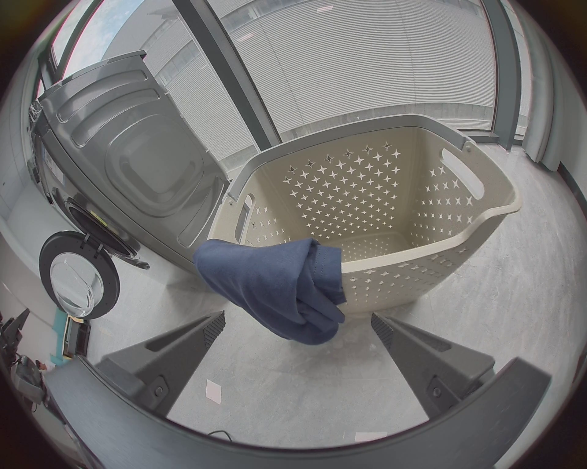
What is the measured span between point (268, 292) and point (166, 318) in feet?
2.81

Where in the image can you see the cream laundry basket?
[427,245]

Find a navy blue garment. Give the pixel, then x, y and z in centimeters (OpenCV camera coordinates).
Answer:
[275, 284], at (-1.5, 4.1, 12.5)

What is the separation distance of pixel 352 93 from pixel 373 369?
104.8cm

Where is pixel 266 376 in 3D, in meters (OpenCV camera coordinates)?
(-0.077, 0.396, 0.344)

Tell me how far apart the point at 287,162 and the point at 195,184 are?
316mm

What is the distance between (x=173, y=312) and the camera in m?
0.60

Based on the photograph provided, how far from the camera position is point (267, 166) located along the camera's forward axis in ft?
1.03

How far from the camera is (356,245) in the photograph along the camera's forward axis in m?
0.48

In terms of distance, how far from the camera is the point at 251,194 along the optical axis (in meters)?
0.30

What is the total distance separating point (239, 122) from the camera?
2.380ft

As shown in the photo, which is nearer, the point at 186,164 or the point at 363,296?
the point at 363,296

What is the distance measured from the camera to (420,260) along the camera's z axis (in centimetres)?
12.9

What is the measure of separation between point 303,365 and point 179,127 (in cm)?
77.1

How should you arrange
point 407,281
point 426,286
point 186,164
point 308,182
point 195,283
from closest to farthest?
point 407,281, point 426,286, point 308,182, point 186,164, point 195,283

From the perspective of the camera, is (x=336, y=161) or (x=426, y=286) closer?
(x=426, y=286)

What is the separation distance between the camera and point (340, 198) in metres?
0.38

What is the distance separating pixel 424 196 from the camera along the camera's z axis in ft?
0.91

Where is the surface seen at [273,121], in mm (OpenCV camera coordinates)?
(-107, -597, 736)
